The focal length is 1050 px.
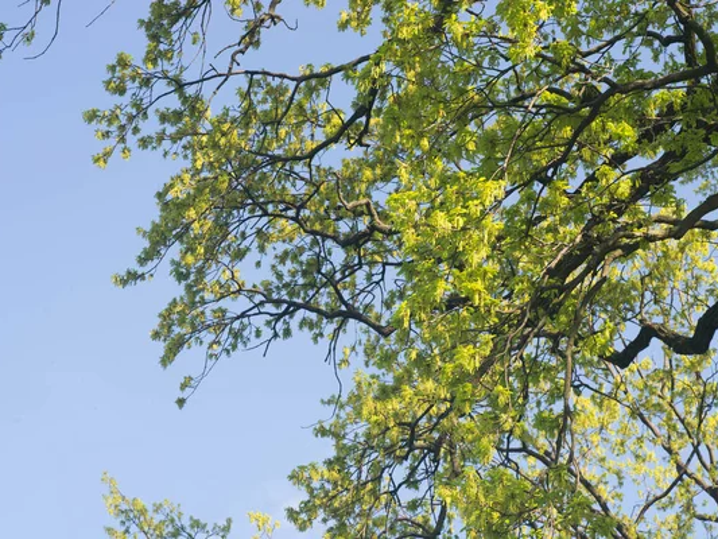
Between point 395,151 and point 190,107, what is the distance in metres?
3.34

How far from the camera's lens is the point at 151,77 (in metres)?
14.4

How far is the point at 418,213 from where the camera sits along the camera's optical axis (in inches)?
414

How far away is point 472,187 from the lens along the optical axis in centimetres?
996

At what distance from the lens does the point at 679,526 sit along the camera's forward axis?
2120cm

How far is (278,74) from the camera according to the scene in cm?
1472

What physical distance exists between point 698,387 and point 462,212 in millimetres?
12319

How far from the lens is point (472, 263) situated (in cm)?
945

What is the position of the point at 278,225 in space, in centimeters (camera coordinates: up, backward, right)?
(73, -1755, -135)

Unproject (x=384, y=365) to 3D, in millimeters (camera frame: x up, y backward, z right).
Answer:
(-1219, -13262, 324)

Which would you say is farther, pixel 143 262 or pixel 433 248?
pixel 143 262

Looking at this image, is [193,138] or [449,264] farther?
[193,138]

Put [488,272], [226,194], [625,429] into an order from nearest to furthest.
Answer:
[488,272], [226,194], [625,429]

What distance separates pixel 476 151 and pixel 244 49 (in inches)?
205

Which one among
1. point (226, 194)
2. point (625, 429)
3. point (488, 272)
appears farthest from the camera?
point (625, 429)

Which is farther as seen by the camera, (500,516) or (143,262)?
(143,262)

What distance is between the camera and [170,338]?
16593 mm

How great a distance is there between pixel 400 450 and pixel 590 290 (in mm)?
7196

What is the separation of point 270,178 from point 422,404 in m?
4.37

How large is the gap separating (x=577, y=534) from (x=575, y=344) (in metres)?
2.15

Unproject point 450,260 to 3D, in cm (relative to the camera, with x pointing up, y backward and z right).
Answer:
(8, -984, 86)

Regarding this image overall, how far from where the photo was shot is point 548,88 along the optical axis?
10005 millimetres

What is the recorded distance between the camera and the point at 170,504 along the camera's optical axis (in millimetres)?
24505
